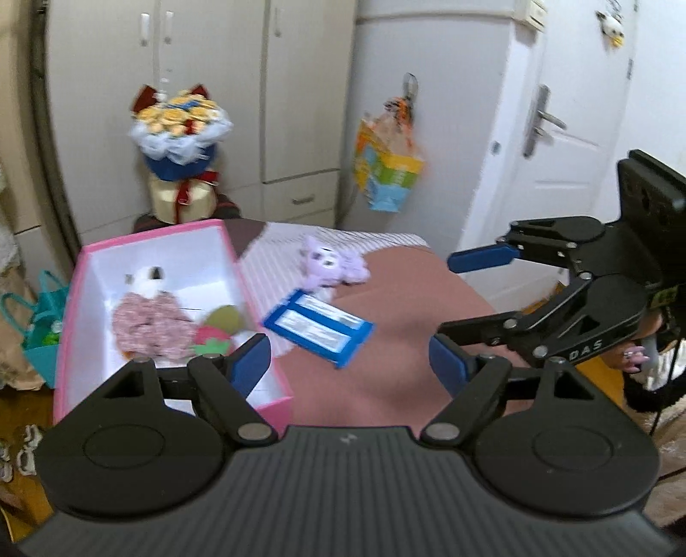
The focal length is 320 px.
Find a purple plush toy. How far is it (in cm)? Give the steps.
Pixel: (327, 265)
Endpoints: (303, 264), (365, 264)
Size in pixels = 365 - 303 = 62 px
Actual size ≈ 9.9 cm
Depth = focal length · actual size / size in pixels = 320 · 9.9 / 62 = 51.1 cm
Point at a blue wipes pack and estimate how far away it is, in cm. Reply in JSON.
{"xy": [315, 325], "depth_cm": 39.9}
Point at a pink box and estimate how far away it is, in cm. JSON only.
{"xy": [196, 256], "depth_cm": 42.0}
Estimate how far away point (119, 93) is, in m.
0.643
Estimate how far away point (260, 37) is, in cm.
80.0
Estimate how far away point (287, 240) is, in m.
0.594
